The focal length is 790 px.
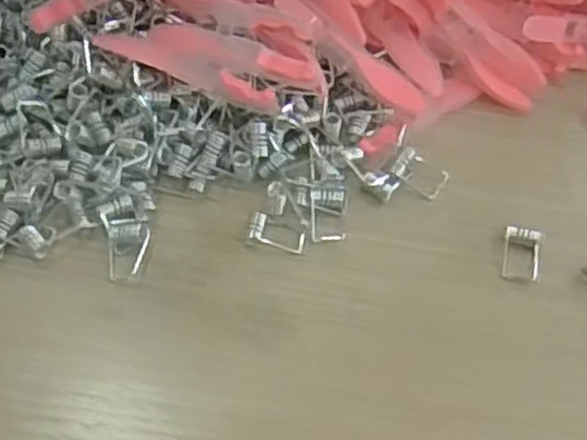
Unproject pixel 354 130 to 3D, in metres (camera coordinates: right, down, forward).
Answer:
(0.026, -0.038, 0.333)

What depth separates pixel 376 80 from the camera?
1.098ft

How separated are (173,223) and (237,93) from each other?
58 mm

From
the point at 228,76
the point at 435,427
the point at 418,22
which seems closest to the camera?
the point at 435,427

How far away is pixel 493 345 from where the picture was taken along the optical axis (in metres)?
0.286

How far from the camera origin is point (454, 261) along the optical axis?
1.005 ft

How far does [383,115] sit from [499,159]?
5.2cm

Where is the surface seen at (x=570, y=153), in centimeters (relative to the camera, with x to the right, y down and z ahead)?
(11.7, -2.8, 33.4)

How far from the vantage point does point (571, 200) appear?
0.320 meters

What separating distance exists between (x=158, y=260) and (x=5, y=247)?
5.8cm

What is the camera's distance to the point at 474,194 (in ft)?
1.060

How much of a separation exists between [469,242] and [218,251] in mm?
99

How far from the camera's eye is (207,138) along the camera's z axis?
0.317 m

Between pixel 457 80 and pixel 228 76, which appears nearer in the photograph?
pixel 228 76

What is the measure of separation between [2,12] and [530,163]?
23.5cm

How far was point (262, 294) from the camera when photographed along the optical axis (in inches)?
11.61

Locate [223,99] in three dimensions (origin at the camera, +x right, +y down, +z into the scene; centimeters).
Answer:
(-2.8, -4.9, 31.7)

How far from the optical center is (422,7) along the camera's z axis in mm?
342

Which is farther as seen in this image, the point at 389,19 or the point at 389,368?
the point at 389,19

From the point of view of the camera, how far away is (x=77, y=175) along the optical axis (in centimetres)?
30.9

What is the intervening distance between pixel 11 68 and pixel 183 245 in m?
0.107

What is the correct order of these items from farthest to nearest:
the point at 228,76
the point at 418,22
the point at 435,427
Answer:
the point at 418,22, the point at 228,76, the point at 435,427

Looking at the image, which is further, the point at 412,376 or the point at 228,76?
the point at 228,76
